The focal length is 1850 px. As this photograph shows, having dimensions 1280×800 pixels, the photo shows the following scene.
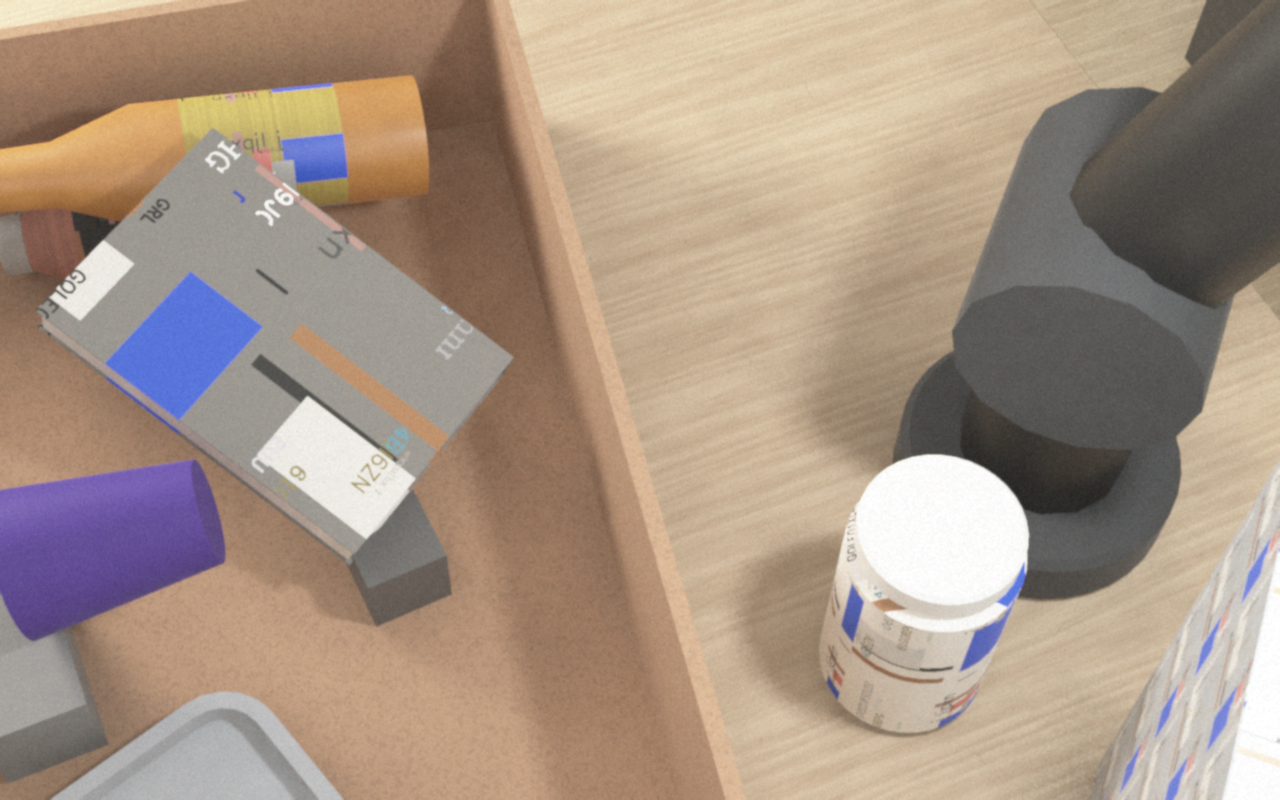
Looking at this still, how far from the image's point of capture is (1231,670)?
22.45 inches

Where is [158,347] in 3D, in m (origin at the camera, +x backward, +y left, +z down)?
(-0.822, 0.214, -0.023)

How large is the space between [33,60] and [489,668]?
0.375 meters

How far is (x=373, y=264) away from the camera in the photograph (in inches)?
33.87

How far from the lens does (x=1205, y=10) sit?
187.0 cm

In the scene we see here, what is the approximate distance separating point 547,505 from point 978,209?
0.976 ft

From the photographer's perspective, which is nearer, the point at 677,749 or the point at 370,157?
the point at 677,749

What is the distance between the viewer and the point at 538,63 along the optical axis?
41.63 inches

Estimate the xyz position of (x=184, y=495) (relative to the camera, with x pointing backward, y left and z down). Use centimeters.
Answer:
(-76.7, 18.9, 4.0)

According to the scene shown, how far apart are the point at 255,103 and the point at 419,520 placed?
8.73 inches

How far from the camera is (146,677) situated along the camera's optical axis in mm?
840

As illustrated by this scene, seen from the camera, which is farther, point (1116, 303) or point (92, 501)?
point (92, 501)

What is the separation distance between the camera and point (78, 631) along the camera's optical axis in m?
0.851

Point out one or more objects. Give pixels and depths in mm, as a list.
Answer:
- book (275, 343): 836 mm
- block (401, 564): 831 mm

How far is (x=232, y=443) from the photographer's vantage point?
0.816 meters

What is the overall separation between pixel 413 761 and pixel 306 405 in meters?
0.165

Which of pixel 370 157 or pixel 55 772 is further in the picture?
pixel 370 157

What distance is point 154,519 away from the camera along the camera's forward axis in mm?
763
